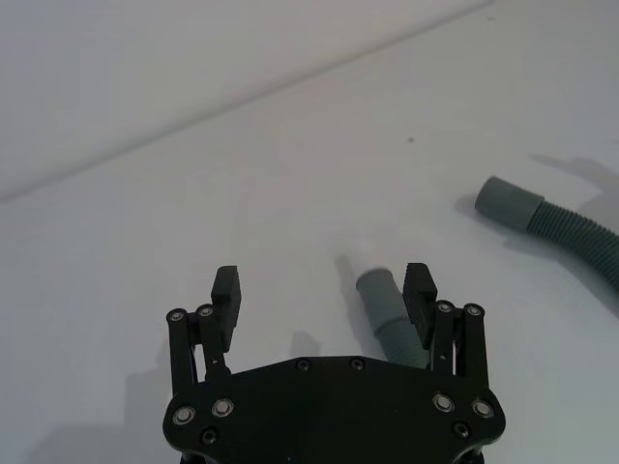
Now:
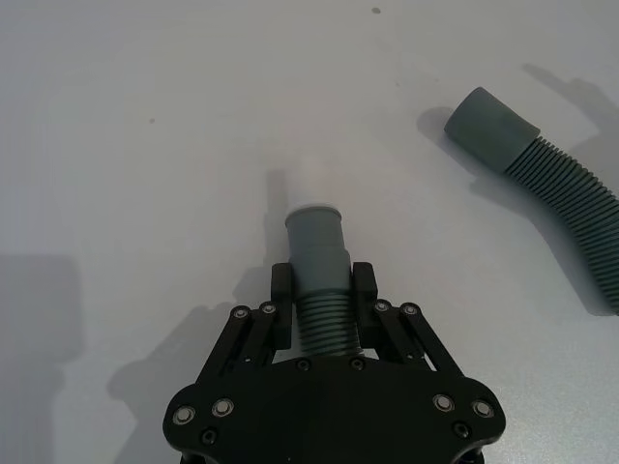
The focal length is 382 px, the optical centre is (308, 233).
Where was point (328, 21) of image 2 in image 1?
[380, 153]
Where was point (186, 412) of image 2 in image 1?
on the gripper
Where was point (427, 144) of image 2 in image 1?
[464, 220]
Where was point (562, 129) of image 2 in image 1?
[570, 194]
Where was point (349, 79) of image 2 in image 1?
[401, 186]
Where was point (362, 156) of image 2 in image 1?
[418, 234]
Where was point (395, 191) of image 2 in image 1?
[446, 254]
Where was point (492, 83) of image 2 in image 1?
[506, 172]
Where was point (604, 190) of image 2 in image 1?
[603, 229]
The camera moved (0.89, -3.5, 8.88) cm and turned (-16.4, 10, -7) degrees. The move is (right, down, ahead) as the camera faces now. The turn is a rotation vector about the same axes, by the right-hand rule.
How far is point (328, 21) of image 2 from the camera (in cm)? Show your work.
Match in image 1: (380, 153)
Lens distortion: small
Without the rotation = (380, 153) rotated by (16.4, -10, 7) degrees = (333, 38)
Disparity in y = 38 - 21 = 17 px
Pixels from centre = 38 - 233 = -195 px
Depth = (focal length × move down - pixels from centre × move ahead) / disparity = (382 × (-3.5) - (-195) × 8.88) / 17 = (-1337 - (-1731.6)) / 17 = 394.6 / 17 = 23.2 cm
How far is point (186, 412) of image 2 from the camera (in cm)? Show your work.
Match in image 1: it moves with the camera, so can't triangulate
Depth ≈ 10.4 cm
